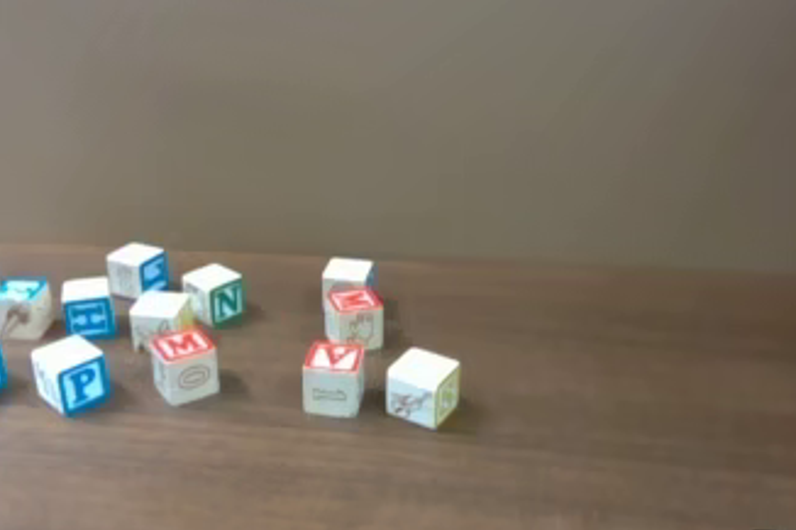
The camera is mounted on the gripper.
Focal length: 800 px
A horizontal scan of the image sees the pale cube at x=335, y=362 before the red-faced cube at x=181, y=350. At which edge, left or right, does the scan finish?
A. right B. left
B.
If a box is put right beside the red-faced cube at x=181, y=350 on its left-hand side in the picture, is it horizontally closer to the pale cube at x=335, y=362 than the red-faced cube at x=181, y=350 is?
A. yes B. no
B.
